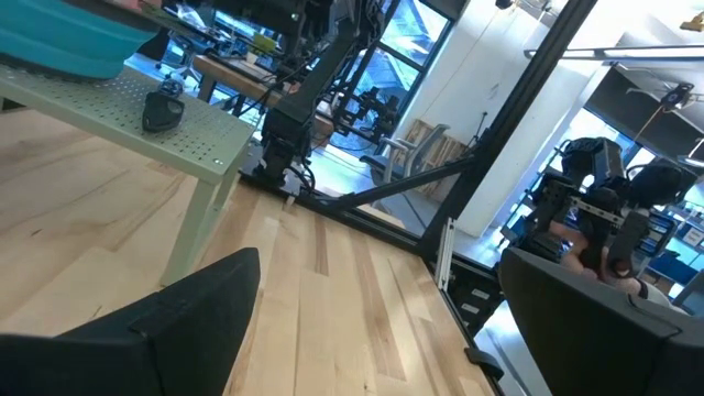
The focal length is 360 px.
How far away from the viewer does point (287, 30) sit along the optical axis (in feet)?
1.412

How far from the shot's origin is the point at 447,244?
722mm

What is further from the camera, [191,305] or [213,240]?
[213,240]

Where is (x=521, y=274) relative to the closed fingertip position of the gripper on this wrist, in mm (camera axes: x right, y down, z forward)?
(35, 1, -14)

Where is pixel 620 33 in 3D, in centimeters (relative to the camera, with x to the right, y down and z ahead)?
(234.0, -147.6, 309.4)

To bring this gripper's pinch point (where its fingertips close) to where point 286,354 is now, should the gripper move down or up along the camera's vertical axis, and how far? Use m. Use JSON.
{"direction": "down", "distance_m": 0.129}

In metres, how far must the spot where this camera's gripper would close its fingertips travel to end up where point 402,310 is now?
0.444

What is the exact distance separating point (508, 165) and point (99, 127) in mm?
4741

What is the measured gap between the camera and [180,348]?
0.065 meters

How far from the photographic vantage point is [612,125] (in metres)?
4.415

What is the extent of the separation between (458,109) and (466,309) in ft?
13.459

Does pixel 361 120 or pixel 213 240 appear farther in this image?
pixel 361 120

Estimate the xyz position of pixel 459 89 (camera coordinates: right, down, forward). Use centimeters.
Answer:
(130.3, -139.3, 441.7)

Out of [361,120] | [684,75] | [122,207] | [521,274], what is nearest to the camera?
[521,274]

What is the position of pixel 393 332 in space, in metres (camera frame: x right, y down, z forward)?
(0.051, 0.171, 0.465)

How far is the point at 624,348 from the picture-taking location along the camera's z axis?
2.54 inches

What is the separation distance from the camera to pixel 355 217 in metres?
0.730

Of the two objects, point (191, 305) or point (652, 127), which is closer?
point (191, 305)

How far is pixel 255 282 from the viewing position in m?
0.102

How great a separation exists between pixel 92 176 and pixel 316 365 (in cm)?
36.0

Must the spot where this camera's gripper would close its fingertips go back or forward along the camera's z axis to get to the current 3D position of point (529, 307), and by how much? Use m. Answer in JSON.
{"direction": "back", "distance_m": 0.017}

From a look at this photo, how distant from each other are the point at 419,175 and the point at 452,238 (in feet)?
0.487

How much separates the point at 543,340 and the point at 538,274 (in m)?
0.016

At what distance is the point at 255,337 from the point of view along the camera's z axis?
344mm

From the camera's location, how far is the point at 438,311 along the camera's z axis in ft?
1.898

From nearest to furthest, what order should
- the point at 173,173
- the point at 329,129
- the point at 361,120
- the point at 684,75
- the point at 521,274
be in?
the point at 521,274 < the point at 173,173 < the point at 329,129 < the point at 361,120 < the point at 684,75
